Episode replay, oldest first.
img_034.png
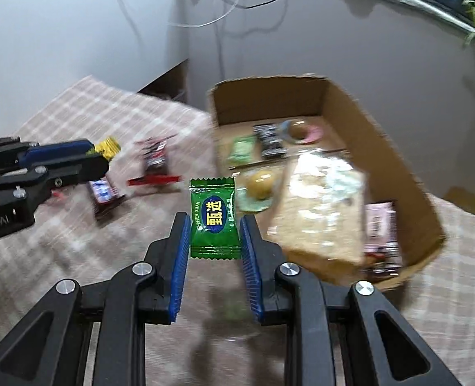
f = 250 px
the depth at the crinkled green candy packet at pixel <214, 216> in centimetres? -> In this image, the depth of the crinkled green candy packet at pixel <214, 216> is roughly 12.6 centimetres.
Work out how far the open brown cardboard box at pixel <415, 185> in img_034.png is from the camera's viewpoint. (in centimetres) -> The distance between the lens and the open brown cardboard box at pixel <415, 185> in img_034.png is 19.2 centimetres.
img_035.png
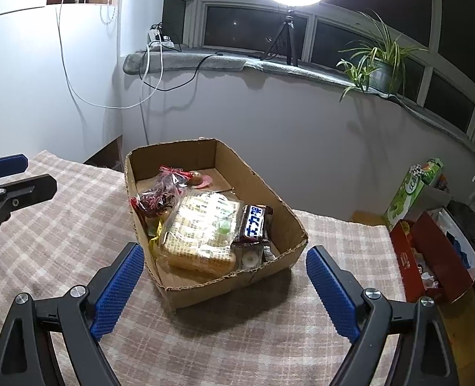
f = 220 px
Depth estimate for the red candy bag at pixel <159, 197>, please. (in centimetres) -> The depth of the red candy bag at pixel <159, 197> is 26.0 centimetres.
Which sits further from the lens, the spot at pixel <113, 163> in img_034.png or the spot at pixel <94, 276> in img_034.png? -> Out of the spot at pixel <94, 276> in img_034.png and the spot at pixel <113, 163> in img_034.png, the one further from the camera is the spot at pixel <113, 163> in img_034.png.
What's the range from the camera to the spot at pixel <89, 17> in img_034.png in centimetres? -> From the lens, the spot at pixel <89, 17> in img_034.png is about 35.0 centimetres away.
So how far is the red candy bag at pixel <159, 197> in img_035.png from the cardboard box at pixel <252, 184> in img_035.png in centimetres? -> The distance of the red candy bag at pixel <159, 197> in img_035.png from the cardboard box at pixel <252, 184> in img_035.png is about 13.2 centimetres.
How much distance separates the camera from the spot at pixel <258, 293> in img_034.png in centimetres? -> The spot at pixel <258, 293> in img_034.png is at a depth of 7.7 centimetres.
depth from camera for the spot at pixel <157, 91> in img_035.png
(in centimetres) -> Along the camera's viewing axis, the spot at pixel <157, 91> in img_035.png is 64.8 centimetres out.
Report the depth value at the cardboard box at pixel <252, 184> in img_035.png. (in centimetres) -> The camera's distance to the cardboard box at pixel <252, 184> in img_035.png comes out to 31.9 centimetres.
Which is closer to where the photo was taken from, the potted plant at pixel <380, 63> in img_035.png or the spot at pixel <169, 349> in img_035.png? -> Out of the potted plant at pixel <380, 63> in img_035.png and the spot at pixel <169, 349> in img_035.png, closest to the camera is the spot at pixel <169, 349> in img_035.png.
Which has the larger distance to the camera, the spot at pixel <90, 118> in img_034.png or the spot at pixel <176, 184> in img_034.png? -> Between the spot at pixel <90, 118> in img_034.png and the spot at pixel <176, 184> in img_034.png, the greater distance from the camera belongs to the spot at pixel <90, 118> in img_034.png.
